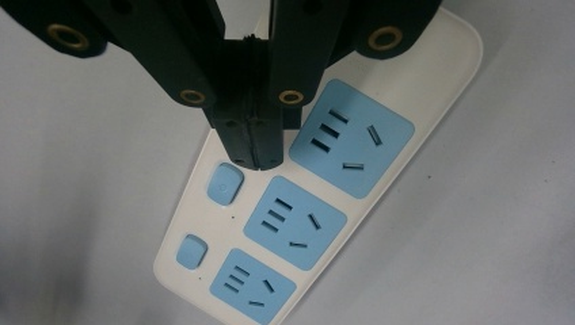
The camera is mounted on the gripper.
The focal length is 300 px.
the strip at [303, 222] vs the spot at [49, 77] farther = The spot at [49, 77]
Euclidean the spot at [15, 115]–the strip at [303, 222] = 18.2 centimetres
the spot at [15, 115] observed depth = 17.2 centimetres
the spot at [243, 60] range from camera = 7.5 centimetres
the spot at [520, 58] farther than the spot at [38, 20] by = 6.2 centimetres
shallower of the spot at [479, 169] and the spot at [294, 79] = The spot at [294, 79]
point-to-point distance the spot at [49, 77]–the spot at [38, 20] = 13.9 centimetres
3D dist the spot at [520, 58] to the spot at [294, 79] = 10.4 centimetres
